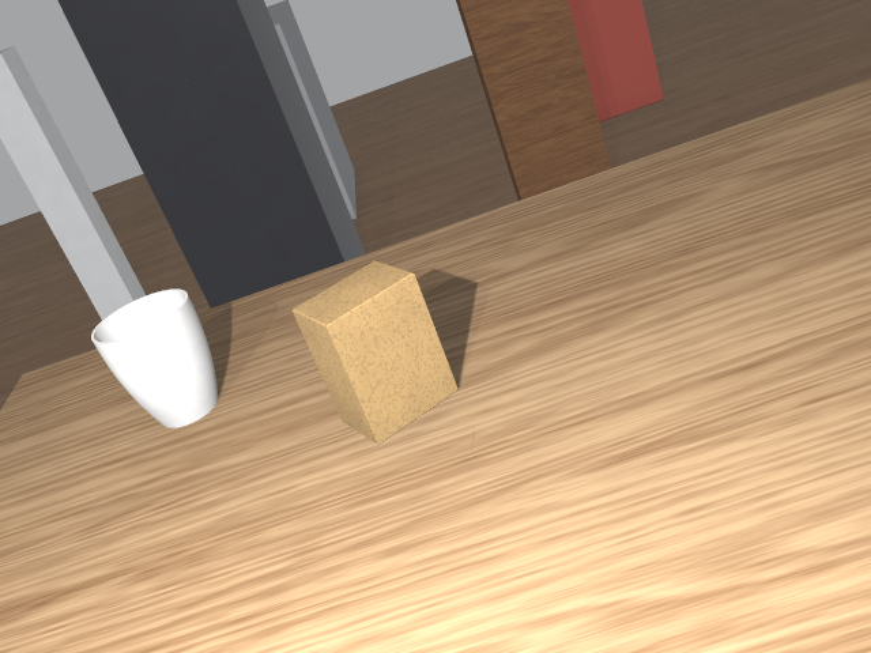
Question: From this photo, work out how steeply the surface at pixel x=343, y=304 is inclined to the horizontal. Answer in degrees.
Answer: 0

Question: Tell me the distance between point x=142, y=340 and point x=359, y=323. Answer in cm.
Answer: 18.3

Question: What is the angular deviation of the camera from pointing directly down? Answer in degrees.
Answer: 64

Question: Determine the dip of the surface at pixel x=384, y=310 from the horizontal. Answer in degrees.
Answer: 90

